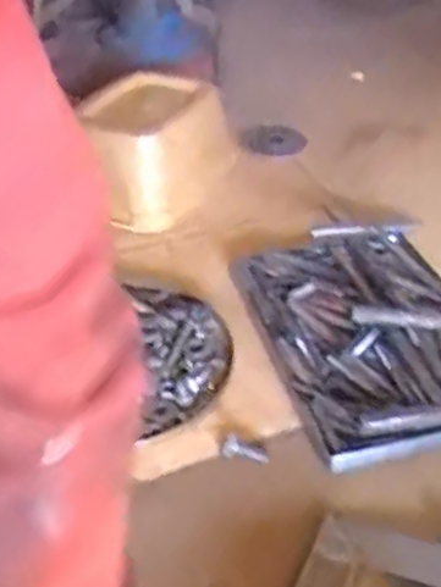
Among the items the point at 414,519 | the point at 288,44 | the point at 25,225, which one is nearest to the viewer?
the point at 25,225

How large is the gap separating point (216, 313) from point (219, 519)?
7.37 inches

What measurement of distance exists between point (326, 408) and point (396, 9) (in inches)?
24.60

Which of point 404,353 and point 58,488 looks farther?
point 404,353

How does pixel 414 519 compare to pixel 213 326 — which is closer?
pixel 414 519

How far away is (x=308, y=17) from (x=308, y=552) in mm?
852

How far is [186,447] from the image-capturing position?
530mm

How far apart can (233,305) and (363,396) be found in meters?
0.145

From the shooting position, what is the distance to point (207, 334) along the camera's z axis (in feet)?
1.999

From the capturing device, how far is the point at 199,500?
1.648 feet

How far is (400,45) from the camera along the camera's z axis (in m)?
0.960

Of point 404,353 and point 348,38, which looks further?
point 348,38

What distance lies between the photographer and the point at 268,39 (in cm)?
118.5

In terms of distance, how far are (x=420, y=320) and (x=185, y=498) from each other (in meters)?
0.235

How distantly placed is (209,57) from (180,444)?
22.71 inches

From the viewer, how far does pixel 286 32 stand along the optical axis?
45.38 inches

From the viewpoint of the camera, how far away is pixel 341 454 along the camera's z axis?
1.639 feet

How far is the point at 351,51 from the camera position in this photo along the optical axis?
3.375 feet

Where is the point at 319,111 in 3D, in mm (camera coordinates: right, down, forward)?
(144, -263, 1114)

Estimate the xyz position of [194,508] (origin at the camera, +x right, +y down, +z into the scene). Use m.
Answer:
(-0.017, 0.142, 0.499)

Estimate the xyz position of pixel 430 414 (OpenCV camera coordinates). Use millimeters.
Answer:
(144, 83, 517)

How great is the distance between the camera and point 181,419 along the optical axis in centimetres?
54.3

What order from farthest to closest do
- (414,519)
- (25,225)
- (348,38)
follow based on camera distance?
(348,38), (414,519), (25,225)
